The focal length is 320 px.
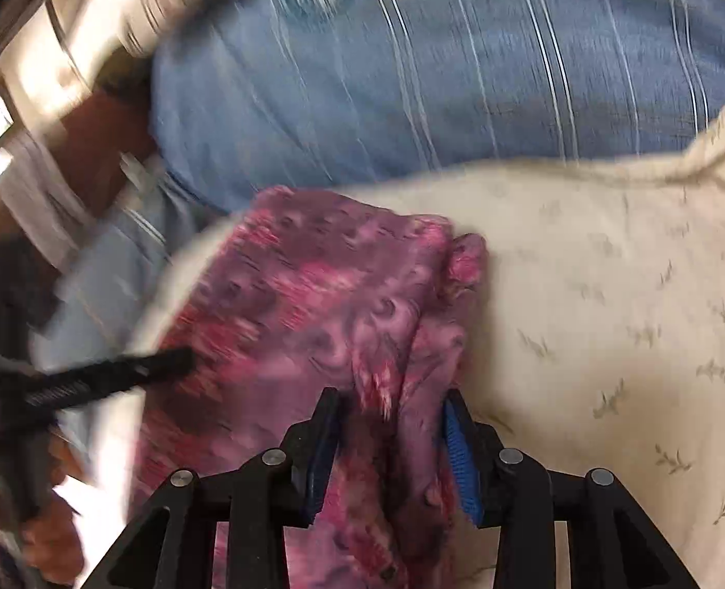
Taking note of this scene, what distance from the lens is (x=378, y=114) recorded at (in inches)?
12.65

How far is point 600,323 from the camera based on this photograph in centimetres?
14.3

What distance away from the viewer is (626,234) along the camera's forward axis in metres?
0.167

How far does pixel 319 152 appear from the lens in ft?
1.256

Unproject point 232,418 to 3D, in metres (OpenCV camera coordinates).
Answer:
(-0.088, 0.081, 0.188)

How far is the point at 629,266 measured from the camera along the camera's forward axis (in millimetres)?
153

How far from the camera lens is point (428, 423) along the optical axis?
0.434ft

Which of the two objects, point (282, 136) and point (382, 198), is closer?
point (382, 198)

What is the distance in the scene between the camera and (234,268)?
0.250 m

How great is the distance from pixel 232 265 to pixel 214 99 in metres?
0.371

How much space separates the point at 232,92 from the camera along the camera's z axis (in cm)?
39.5

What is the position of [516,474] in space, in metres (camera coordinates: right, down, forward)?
(0.040, 0.047, 0.067)

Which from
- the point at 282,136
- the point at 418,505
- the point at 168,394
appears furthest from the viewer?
the point at 282,136

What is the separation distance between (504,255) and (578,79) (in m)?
0.204

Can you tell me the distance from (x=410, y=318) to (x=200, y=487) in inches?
5.17

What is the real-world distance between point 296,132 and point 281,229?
0.197m

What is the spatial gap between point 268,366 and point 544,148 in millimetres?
311

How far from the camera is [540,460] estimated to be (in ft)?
0.386

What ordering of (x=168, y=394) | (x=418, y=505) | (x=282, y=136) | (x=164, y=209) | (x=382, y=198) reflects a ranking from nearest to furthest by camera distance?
(x=418, y=505), (x=168, y=394), (x=382, y=198), (x=282, y=136), (x=164, y=209)

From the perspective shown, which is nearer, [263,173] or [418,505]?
[418,505]

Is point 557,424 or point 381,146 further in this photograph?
point 381,146

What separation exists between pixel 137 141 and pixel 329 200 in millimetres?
630

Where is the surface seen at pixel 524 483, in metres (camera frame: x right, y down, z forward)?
(0.041, 0.048, 0.063)
